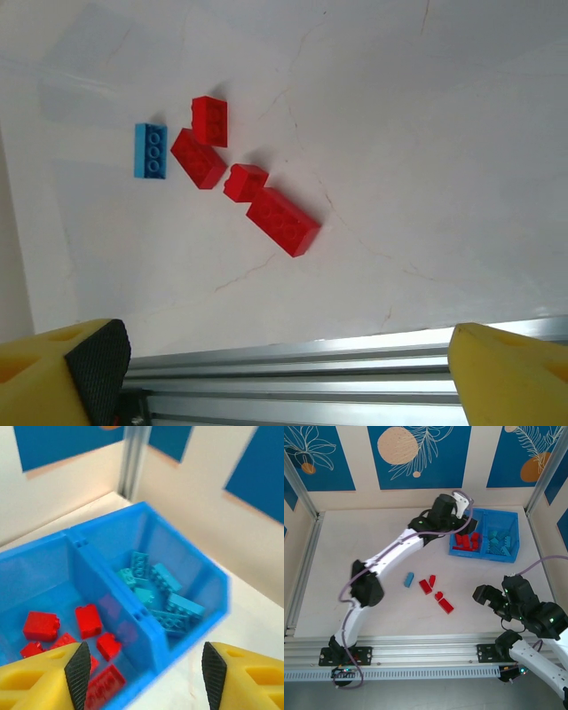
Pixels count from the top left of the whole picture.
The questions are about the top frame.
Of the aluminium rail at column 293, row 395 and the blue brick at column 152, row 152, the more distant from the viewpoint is the blue brick.
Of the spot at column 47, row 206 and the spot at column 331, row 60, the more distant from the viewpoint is the spot at column 47, row 206.
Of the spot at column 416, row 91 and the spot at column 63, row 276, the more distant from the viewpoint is the spot at column 63, row 276.
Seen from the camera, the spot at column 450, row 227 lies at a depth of 9.8 inches.
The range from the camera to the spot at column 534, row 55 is 8.6 inches.
